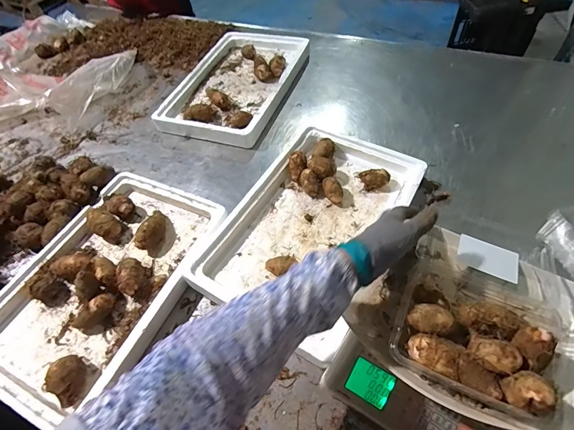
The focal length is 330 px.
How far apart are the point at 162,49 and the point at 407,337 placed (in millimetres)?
1228

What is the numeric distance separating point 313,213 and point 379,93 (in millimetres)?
483

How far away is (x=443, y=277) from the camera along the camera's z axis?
47.0cm

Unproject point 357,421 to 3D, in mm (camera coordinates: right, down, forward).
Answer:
(104, 303, 478)

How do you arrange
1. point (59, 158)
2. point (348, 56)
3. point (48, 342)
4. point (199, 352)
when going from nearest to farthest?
point (199, 352), point (48, 342), point (59, 158), point (348, 56)

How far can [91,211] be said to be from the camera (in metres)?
0.68

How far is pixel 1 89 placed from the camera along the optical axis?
1054 millimetres

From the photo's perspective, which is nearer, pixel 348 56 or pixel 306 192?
pixel 306 192

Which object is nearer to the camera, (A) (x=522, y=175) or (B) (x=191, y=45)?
(A) (x=522, y=175)

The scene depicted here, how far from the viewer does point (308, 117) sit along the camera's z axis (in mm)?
889

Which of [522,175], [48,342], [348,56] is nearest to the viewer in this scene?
[48,342]

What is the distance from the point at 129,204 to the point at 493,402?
694 mm

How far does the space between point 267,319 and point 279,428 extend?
25.5 centimetres

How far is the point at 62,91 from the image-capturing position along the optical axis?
0.94 metres

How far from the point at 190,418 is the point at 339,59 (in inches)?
41.54

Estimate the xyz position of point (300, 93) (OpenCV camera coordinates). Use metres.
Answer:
(0.041, -0.355, 0.953)

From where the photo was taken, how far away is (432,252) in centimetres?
49.7

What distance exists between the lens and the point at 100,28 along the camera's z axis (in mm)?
1295

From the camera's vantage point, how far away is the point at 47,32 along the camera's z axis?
4.225 feet

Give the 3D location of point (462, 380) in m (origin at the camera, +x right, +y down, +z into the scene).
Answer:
(0.196, 0.185, 0.364)

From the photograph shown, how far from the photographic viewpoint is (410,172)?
70.8 cm

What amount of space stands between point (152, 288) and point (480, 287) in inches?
21.13

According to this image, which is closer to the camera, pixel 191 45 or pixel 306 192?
pixel 306 192
